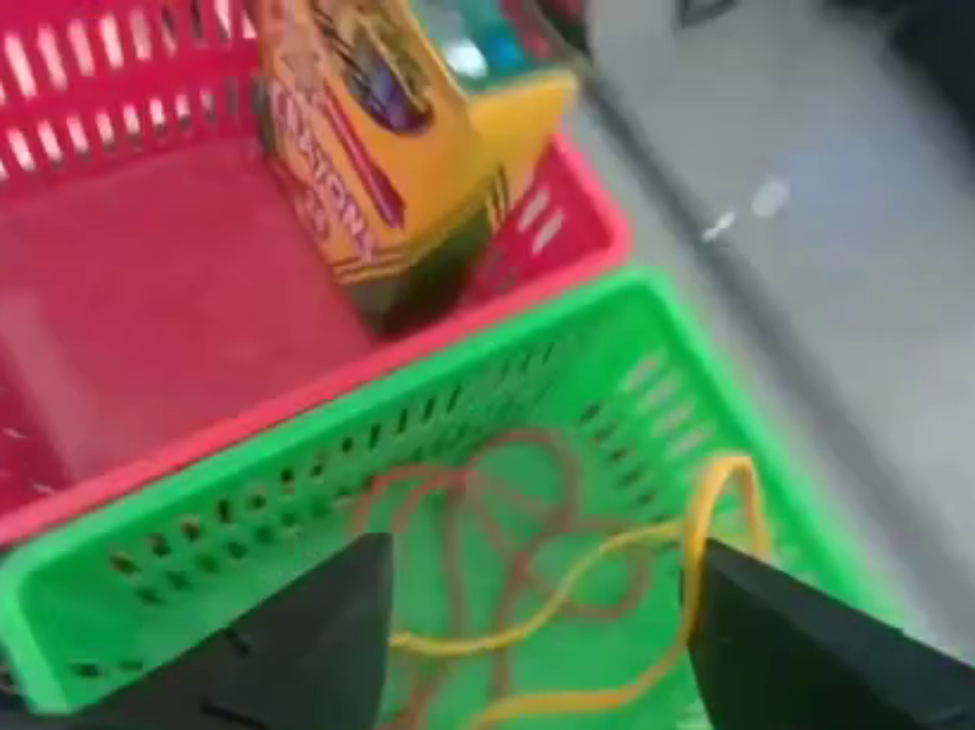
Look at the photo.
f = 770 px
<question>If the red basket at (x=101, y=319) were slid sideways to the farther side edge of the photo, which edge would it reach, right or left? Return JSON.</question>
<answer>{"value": "right"}</answer>
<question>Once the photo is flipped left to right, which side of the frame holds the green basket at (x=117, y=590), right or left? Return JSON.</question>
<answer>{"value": "right"}</answer>
